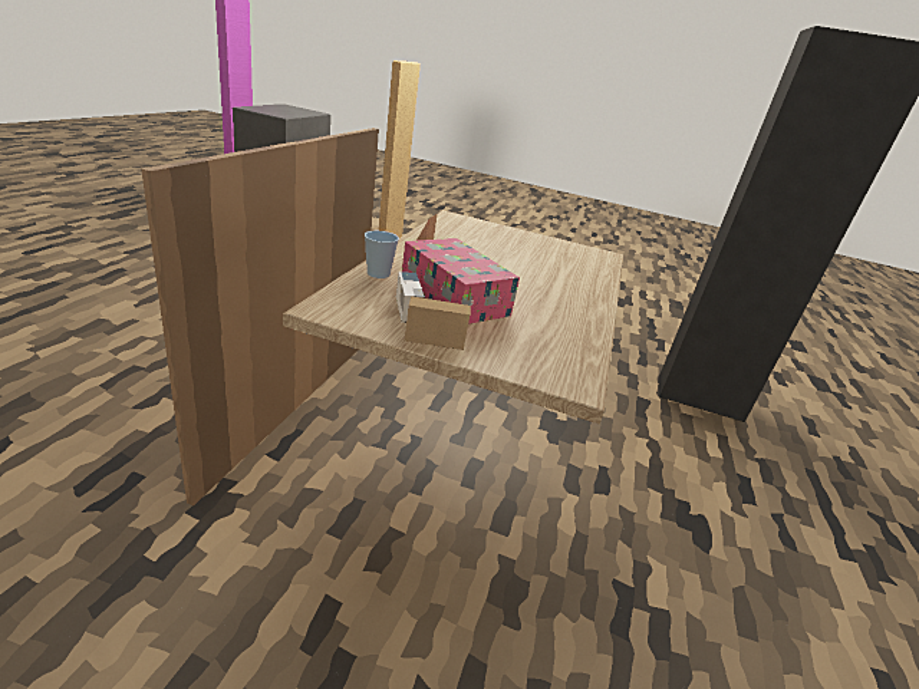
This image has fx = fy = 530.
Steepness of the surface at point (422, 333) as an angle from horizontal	90 deg
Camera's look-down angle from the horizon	29 deg
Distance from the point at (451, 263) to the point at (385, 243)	16.2 centimetres
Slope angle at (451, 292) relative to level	90 deg
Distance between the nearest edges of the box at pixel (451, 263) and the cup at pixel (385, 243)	1.7 centimetres
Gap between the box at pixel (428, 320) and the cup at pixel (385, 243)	23.4 centimetres
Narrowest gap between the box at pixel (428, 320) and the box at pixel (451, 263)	5.4 centimetres
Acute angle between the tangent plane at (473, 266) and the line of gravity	90 deg
